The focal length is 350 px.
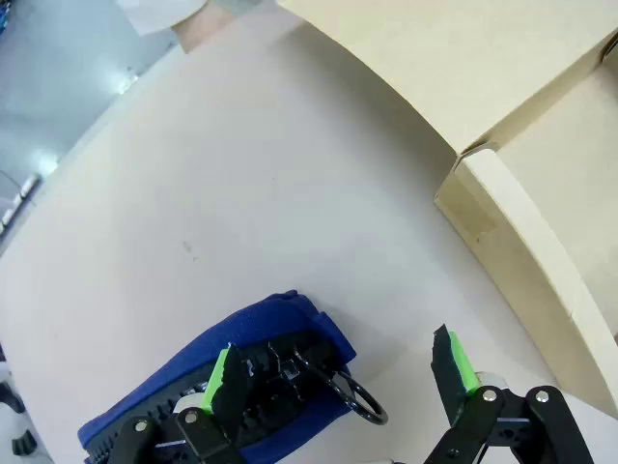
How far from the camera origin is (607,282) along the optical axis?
206 mm

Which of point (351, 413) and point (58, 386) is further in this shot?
point (58, 386)

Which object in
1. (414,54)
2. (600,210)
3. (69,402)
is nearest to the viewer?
(414,54)

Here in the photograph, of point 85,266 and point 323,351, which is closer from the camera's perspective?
point 323,351

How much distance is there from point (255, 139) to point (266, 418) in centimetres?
20.5

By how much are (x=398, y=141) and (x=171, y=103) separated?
206 mm

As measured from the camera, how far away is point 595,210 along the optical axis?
21.6cm

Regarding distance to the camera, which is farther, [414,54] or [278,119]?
[278,119]

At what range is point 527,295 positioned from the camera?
0.175 m

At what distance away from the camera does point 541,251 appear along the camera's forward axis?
14.1 centimetres

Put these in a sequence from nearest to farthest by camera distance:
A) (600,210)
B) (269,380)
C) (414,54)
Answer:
(269,380), (414,54), (600,210)

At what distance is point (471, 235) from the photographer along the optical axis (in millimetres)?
209

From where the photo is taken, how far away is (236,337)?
0.165 m

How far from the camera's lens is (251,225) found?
261 mm

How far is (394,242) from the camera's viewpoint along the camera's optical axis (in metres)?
0.242

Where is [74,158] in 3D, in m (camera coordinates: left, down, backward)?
(0.247, -0.084, -0.306)

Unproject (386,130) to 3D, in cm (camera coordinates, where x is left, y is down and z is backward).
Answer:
(-5.9, -8.1, -25.5)

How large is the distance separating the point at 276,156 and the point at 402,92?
0.123m

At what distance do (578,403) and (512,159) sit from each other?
205mm

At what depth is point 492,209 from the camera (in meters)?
0.156

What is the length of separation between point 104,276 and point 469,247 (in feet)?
0.987

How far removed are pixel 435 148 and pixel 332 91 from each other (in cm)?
9.4

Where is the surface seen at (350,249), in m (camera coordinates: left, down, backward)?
(-0.029, 0.009, -0.246)
